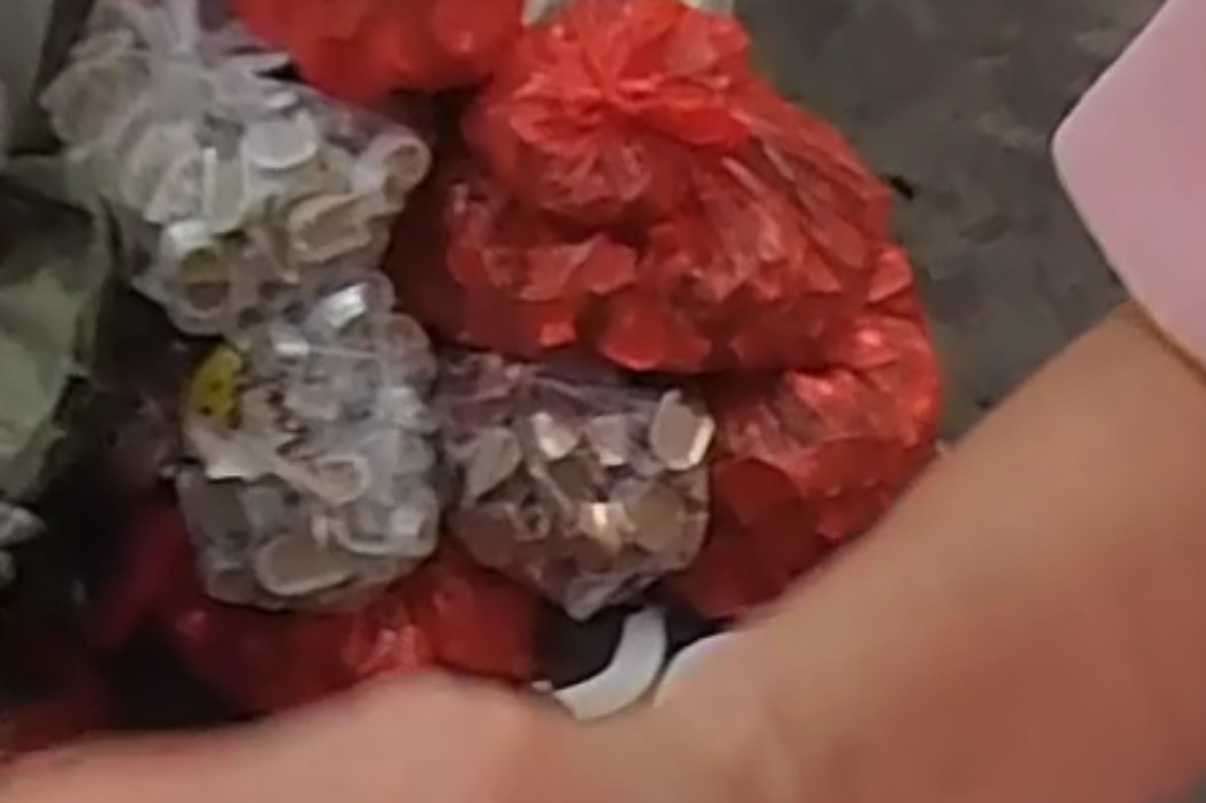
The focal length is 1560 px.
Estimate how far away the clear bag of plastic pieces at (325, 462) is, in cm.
105.2
